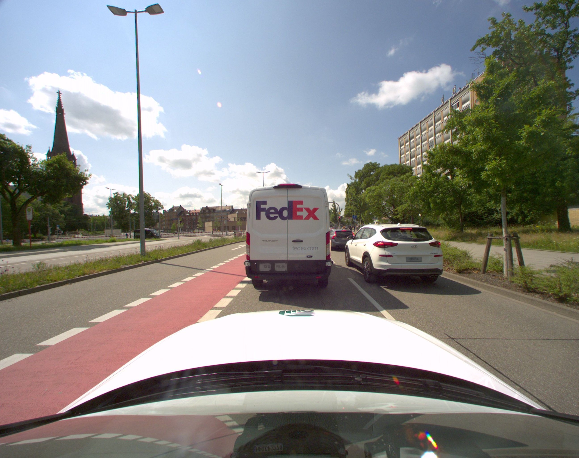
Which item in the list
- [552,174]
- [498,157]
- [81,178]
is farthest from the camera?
[81,178]

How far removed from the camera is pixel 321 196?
4.97m

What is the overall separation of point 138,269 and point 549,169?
2162cm

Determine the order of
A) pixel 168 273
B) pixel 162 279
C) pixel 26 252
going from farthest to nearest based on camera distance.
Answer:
pixel 26 252 → pixel 168 273 → pixel 162 279

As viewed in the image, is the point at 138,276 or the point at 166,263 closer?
the point at 138,276

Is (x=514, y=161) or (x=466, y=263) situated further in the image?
(x=466, y=263)

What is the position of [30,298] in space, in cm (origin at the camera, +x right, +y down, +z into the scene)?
(-595, 157, 490)

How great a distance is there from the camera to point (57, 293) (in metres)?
5.28

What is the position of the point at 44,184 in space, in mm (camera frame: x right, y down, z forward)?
(-25009, -4236, 21727)

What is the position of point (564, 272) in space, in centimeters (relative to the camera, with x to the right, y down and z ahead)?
(515, 84, 412)

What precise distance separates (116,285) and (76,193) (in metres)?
27.1

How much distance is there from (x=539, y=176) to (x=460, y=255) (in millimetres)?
11179

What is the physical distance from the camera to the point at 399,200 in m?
29.3

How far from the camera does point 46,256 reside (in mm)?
15901

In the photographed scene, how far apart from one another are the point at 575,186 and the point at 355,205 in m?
12.8

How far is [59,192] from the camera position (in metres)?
24.0

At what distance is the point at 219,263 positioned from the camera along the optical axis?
31.2 feet

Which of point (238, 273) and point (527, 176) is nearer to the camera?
point (238, 273)

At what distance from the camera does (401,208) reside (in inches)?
1080

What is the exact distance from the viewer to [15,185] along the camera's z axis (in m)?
22.4

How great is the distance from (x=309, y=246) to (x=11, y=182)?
34.0 m

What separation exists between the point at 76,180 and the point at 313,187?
3127 cm

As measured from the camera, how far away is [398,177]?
3184cm
